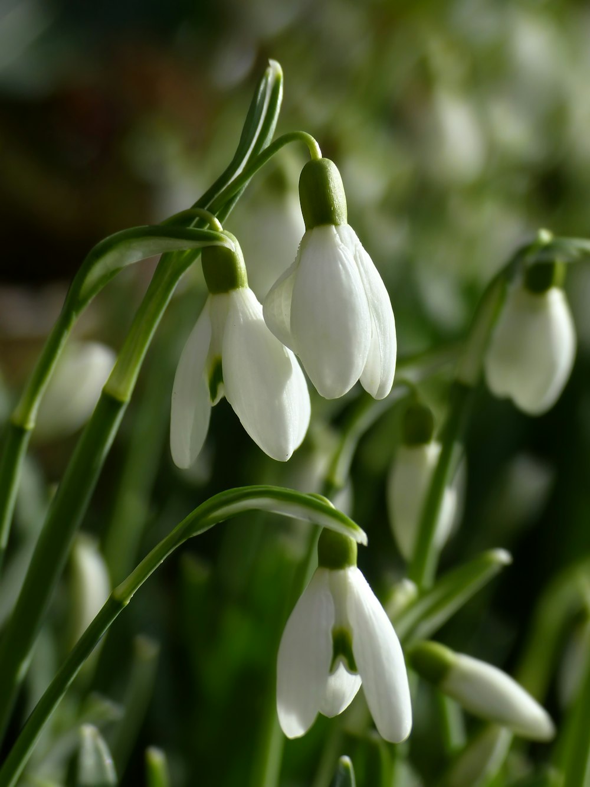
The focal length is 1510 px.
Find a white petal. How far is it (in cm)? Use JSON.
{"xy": [379, 661], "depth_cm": 18.0}
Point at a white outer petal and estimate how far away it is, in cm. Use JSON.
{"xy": [379, 320], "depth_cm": 18.4}
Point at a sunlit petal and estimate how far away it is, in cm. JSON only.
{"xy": [330, 313], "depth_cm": 17.6}
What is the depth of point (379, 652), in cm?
18.0
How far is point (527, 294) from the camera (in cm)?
24.2
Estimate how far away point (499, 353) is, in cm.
24.2
